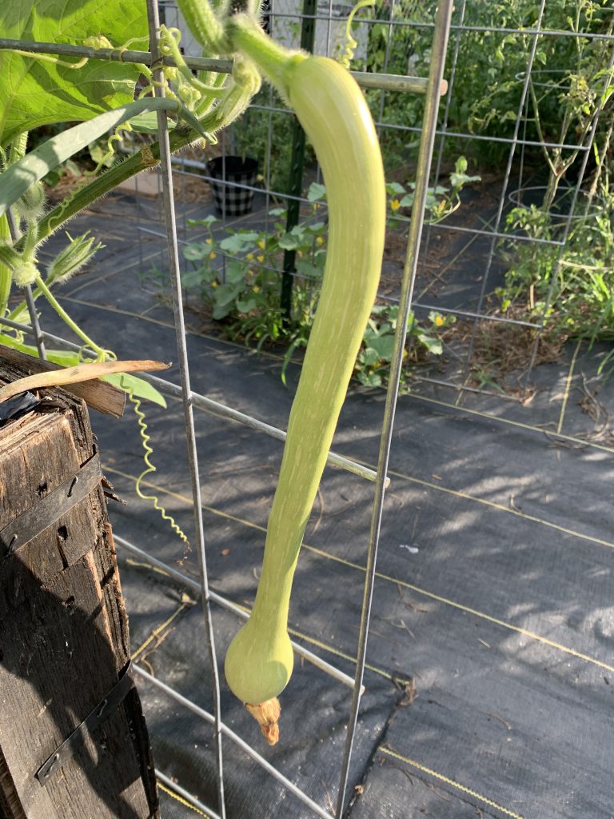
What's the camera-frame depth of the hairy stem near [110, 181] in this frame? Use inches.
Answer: ~25.6 inches.
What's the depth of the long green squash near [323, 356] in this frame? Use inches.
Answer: ~21.9 inches.
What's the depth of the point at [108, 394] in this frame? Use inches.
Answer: ~26.6 inches.
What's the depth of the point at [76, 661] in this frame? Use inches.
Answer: ~28.1 inches.
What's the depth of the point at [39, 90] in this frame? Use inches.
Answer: ~26.4 inches.
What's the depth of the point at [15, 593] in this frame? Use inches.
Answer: ~25.6 inches.
